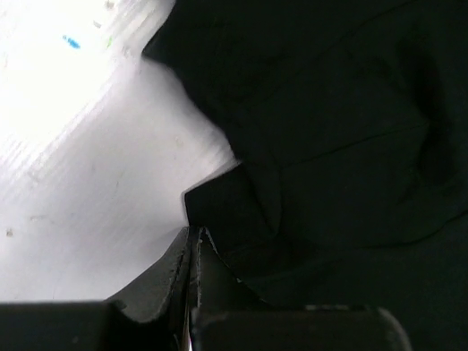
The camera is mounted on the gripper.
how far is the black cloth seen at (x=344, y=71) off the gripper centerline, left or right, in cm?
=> 6 to the right
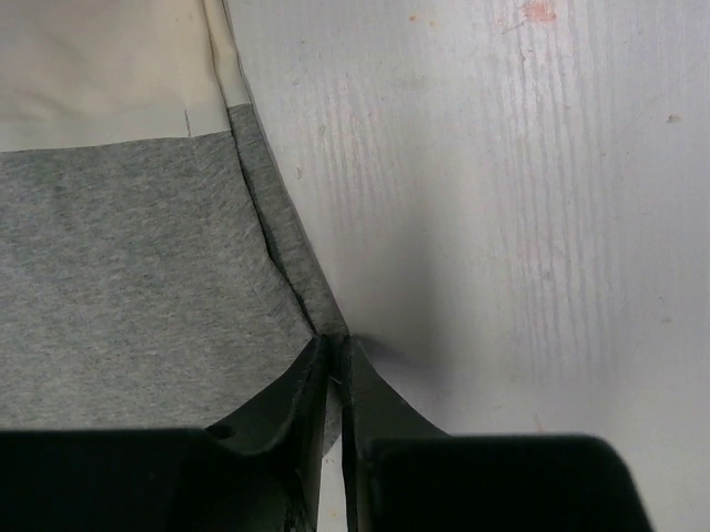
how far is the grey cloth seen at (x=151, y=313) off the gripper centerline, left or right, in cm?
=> 7 to the left
